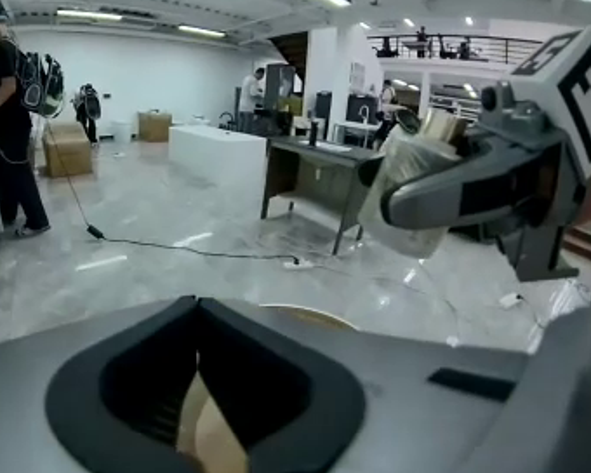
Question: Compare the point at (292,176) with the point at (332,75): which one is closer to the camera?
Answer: The point at (292,176)

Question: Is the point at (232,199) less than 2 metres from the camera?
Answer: No

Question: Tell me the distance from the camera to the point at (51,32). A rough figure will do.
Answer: Roughly 2.6 metres

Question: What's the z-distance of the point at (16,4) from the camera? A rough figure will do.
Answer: Roughly 1.6 metres

